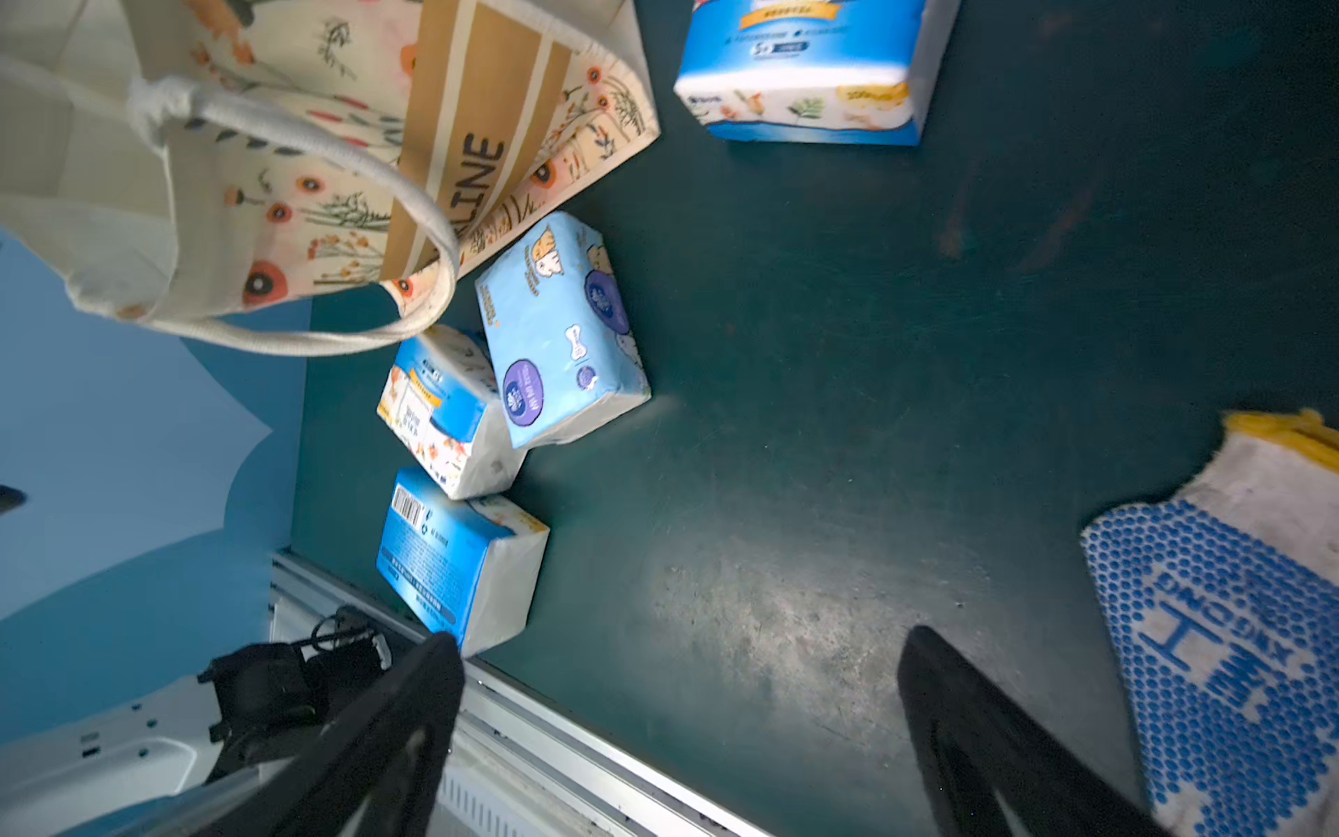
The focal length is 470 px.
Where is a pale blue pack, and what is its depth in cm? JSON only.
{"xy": [551, 303], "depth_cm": 33.3}
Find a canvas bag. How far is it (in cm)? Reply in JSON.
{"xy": [290, 204], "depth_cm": 27.3}
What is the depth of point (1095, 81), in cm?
22.8
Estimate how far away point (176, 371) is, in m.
0.58
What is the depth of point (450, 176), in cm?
32.7
